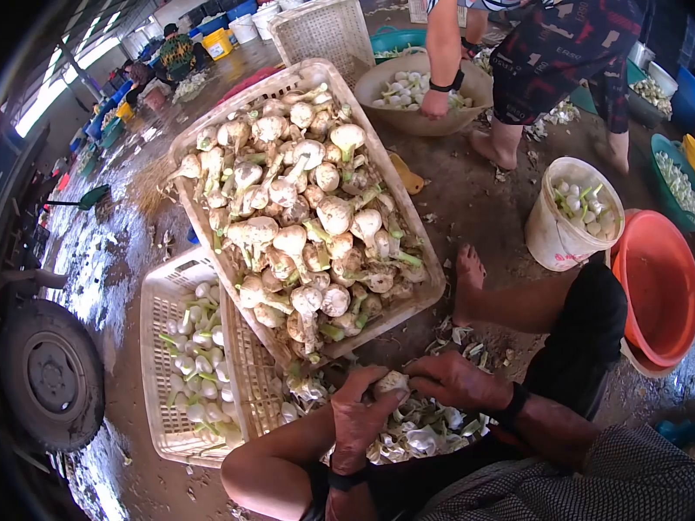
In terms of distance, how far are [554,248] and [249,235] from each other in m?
0.729

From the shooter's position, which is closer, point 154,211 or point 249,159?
point 249,159

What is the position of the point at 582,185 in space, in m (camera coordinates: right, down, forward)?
(0.695, -0.236, 0.541)

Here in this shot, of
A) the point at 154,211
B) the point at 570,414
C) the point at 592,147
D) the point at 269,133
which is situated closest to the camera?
the point at 570,414

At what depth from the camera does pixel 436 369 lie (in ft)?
1.033

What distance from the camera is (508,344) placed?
612 millimetres

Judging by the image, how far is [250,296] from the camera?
424 millimetres

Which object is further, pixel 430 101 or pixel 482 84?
pixel 482 84

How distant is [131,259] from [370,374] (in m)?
1.516

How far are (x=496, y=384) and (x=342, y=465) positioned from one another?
231 millimetres

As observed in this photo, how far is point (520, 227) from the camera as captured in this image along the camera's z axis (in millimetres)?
737

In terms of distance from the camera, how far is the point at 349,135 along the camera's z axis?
1.322ft

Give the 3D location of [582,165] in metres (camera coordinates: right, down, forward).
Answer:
(0.669, -0.288, 0.506)

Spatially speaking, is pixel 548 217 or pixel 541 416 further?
pixel 548 217

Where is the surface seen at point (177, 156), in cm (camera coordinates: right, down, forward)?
(-32.8, -19.9, 40.5)

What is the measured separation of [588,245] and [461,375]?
0.497m

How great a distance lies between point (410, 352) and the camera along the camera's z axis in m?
0.675

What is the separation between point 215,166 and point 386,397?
0.456 m

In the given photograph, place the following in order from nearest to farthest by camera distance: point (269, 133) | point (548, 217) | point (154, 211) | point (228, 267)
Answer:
point (269, 133) < point (228, 267) < point (548, 217) < point (154, 211)

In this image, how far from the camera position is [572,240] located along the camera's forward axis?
48.0cm

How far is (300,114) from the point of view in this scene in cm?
40.5

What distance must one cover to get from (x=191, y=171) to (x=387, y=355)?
0.632m

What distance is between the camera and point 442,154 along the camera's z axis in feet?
2.960
